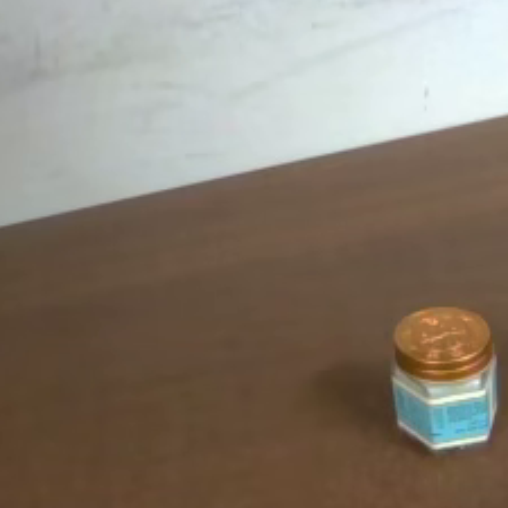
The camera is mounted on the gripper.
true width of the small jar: 1.6 inches
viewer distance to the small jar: 11.9 inches
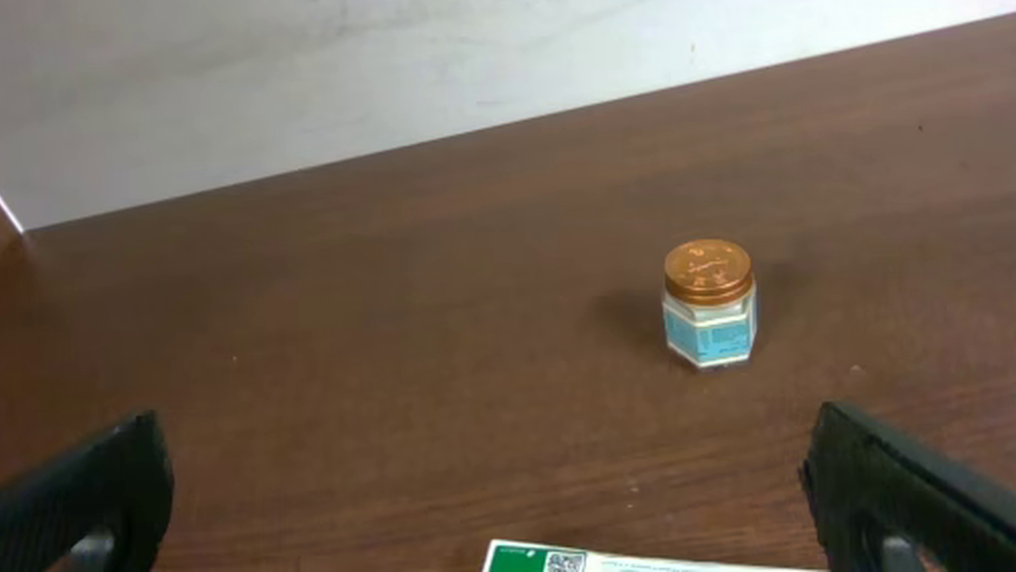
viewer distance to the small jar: 11.9 inches
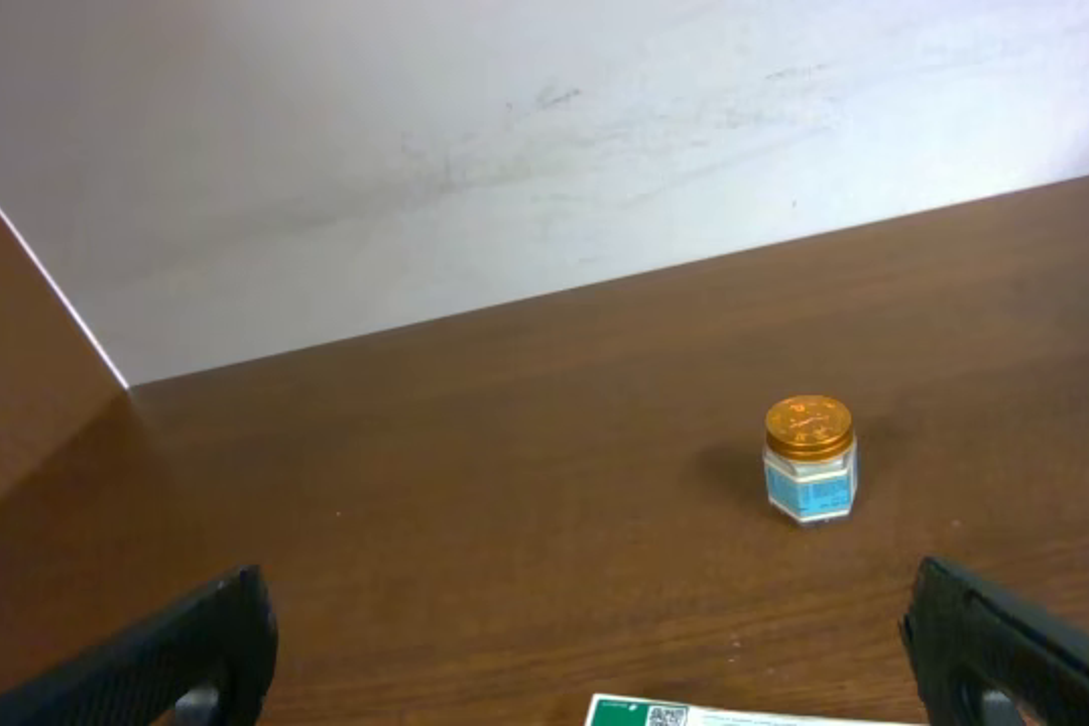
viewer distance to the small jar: 11.8 inches
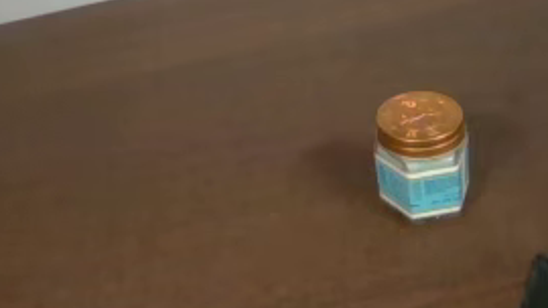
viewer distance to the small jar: 11.8 inches
